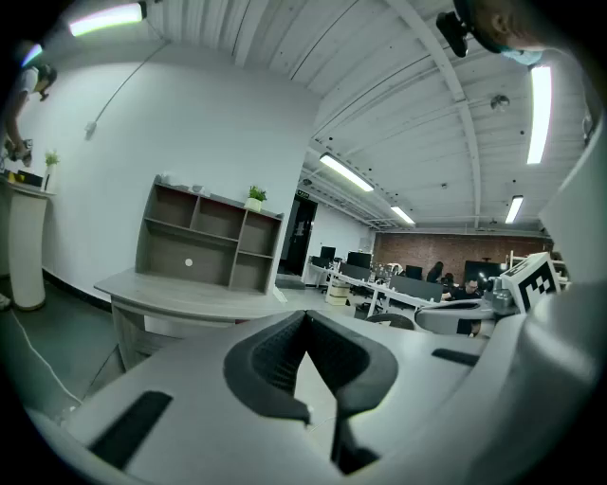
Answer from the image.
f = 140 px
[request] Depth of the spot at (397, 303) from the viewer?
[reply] Roughly 384.2 cm.
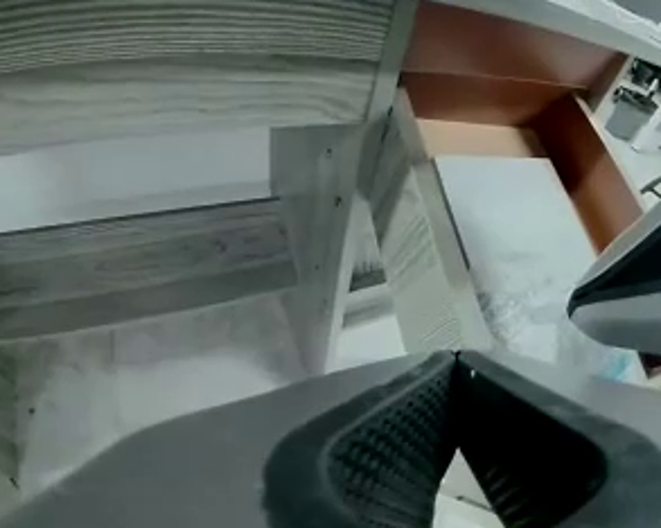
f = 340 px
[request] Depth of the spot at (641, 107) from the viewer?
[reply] Roughly 134.0 cm.
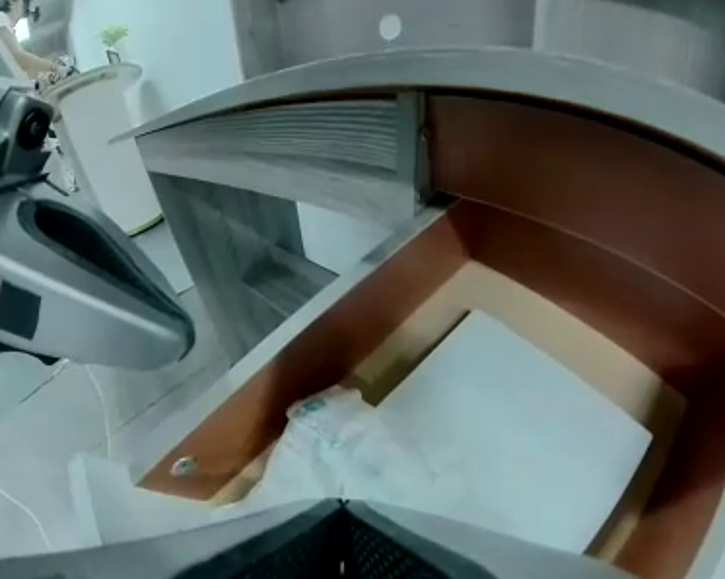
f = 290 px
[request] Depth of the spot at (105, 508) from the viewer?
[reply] Roughly 6.7 cm.
